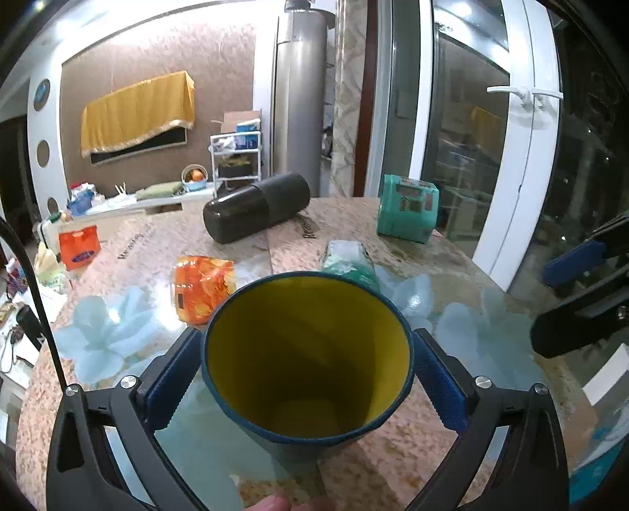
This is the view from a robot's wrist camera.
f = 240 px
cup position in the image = 309,362
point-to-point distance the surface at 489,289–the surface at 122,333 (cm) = 47.8
